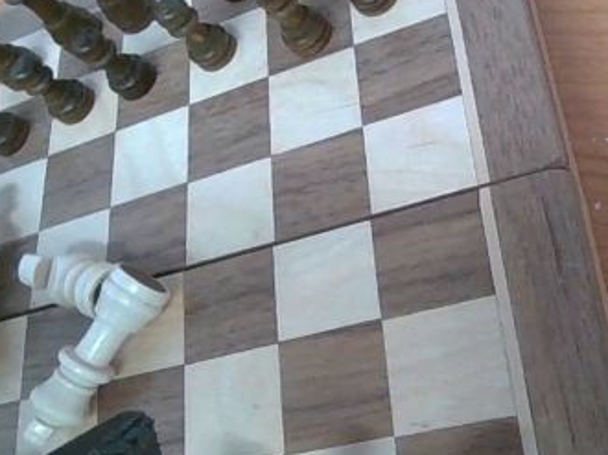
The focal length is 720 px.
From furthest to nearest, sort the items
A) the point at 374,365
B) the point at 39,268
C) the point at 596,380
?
the point at 39,268, the point at 374,365, the point at 596,380

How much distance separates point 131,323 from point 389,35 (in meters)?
0.11

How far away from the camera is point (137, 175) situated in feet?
0.81

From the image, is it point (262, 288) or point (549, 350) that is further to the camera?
point (262, 288)

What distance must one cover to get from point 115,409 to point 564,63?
16.8 cm

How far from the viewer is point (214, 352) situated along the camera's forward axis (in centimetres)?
20.9

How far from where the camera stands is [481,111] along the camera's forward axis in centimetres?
19.2

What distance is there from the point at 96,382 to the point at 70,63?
0.13m

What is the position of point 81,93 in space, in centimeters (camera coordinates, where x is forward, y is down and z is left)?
(26.9, -4.8, 7.8)

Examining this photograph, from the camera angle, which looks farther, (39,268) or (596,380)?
(39,268)

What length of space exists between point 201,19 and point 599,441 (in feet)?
0.63

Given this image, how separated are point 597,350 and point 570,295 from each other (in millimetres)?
14

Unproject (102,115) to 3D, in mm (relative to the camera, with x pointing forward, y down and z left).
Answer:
(268, -40, 70)

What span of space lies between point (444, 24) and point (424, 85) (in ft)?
0.07

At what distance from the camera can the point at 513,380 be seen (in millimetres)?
164

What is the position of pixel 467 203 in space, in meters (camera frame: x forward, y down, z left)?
(0.185, -0.006, -0.043)

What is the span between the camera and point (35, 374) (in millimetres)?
239

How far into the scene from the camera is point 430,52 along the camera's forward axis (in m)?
0.21

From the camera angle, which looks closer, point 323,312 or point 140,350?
point 323,312

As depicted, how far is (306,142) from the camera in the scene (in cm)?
21.8

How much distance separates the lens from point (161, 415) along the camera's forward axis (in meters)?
0.21

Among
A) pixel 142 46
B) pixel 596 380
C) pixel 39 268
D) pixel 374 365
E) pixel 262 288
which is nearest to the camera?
pixel 596 380

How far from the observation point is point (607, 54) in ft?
0.67
